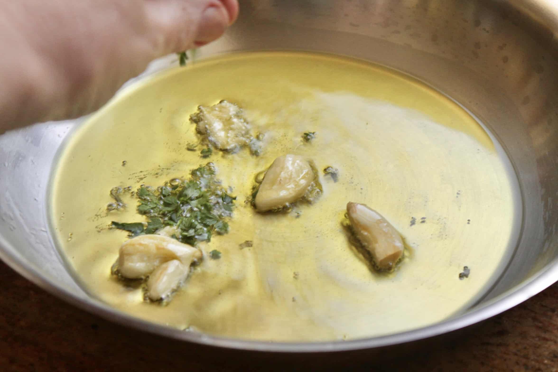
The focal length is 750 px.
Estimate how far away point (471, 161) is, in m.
0.32
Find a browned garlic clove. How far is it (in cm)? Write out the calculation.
Pixel: (376, 235)
Edge pixels: (351, 202), (396, 262)
Span in pixels = sqrt((396 - 351)^2 + (262 - 202)^2) = 75 px
True span ≈ 2.8 cm
Distance = focal length * true span / span in pixels = 750 * 2.8 / 75 = 28.0 cm
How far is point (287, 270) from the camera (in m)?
0.28
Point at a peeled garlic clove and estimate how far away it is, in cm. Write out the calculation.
Pixel: (152, 254)
Edge pixels: (118, 261), (198, 250)
Span in pixels = sqrt((198 - 118)^2 + (261 - 250)^2) = 81 px
True span ≈ 2.9 cm
Distance = focal length * true span / span in pixels = 750 * 2.9 / 81 = 26.9 cm
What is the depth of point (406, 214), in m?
0.30
